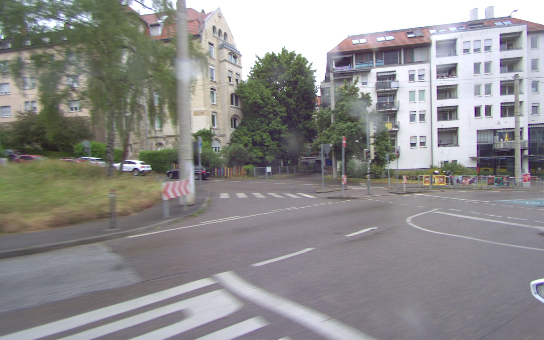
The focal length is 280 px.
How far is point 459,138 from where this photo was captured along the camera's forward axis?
37772mm

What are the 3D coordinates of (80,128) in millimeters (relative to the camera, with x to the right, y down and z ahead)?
(-26765, -5769, 38658)

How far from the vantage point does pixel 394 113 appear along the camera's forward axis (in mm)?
40229

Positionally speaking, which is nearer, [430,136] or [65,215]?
[65,215]

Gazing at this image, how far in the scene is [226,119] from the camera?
40631 mm

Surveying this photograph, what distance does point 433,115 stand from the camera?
38.3 m

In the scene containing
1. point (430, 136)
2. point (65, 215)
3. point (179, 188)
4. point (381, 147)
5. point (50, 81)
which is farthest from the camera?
point (430, 136)

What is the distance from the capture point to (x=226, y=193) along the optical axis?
14434 millimetres

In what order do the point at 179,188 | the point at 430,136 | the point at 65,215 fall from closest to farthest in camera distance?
the point at 65,215 < the point at 179,188 < the point at 430,136

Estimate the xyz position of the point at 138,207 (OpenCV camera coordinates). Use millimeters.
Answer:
(-4393, 1121, 9063)

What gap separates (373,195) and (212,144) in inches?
1143

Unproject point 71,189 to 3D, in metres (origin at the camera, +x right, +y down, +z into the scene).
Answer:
(-6.78, 0.57, 9.36)

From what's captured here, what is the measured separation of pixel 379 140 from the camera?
2986cm

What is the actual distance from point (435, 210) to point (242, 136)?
3228cm

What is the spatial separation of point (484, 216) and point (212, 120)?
3772cm

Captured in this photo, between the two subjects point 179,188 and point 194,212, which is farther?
point 179,188

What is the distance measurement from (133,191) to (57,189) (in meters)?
2.45

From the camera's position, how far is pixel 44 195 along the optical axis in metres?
8.29

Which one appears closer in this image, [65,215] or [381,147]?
[65,215]

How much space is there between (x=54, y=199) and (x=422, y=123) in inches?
1655

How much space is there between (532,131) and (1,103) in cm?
7785

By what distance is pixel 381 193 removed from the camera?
52.3 feet

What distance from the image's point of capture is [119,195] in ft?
33.2
